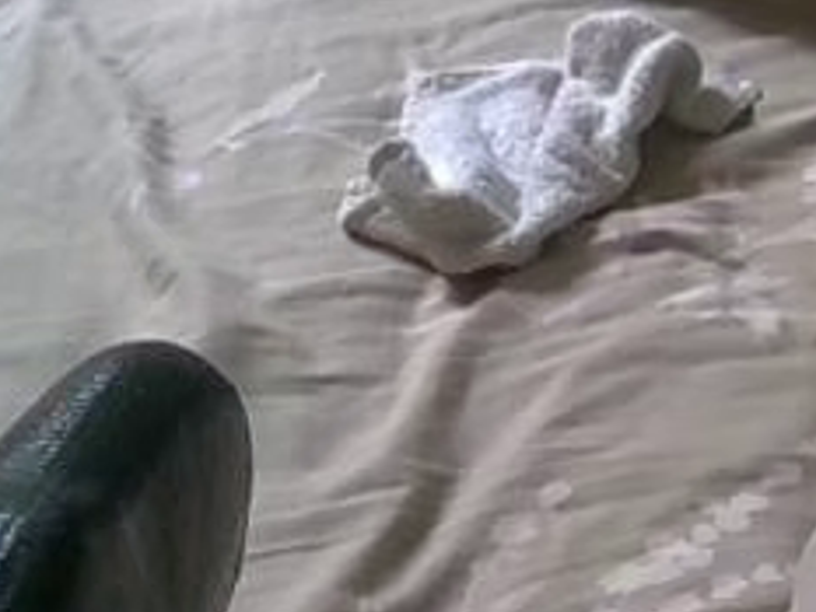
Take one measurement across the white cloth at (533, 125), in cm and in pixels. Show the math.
Physical size ≈ 17.0 cm
Edges: (365, 239), (673, 32)
Size in pixels = √((673 − 365)² + (239 − 32)²) = 371 px
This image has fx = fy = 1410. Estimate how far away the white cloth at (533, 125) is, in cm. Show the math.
Depth = focal length × physical size / size in pixels = 1410 × 17.0 / 371 = 64.6 cm
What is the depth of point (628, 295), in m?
0.572
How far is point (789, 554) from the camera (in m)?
0.451
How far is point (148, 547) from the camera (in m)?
0.082
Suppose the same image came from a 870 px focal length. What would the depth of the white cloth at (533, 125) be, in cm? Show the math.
Depth = focal length × physical size / size in pixels = 870 × 17.0 / 371 = 39.9 cm
